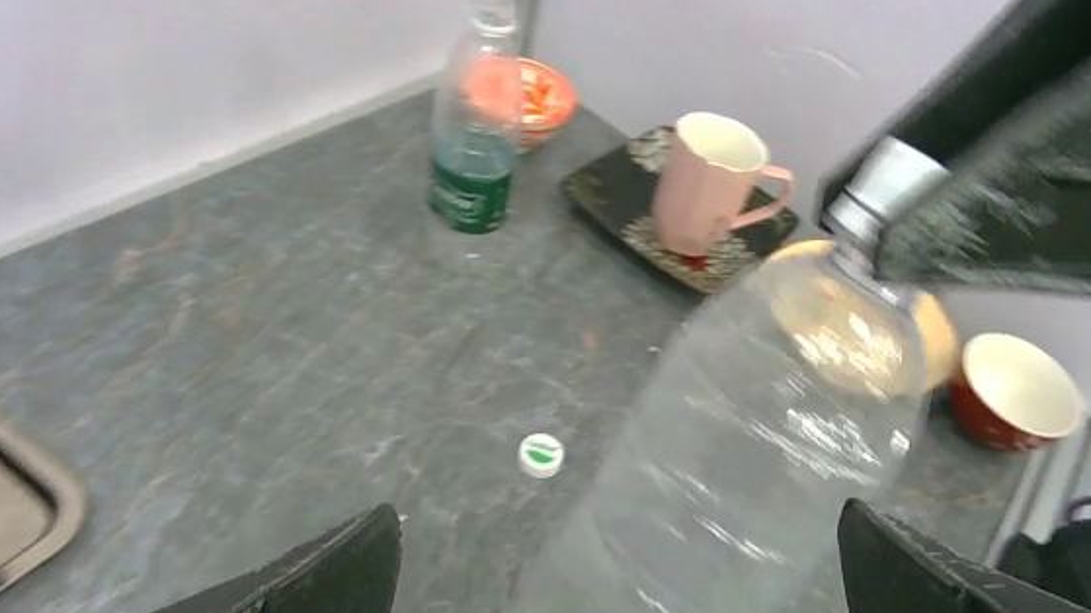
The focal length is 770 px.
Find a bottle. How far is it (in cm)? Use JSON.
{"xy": [479, 108], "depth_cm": 53.4}
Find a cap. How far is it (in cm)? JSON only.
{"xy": [539, 449], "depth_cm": 56.0}
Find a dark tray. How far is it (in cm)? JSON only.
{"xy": [611, 190], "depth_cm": 75.6}
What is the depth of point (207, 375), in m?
0.536
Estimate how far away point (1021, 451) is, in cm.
71.4
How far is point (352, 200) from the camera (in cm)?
67.4
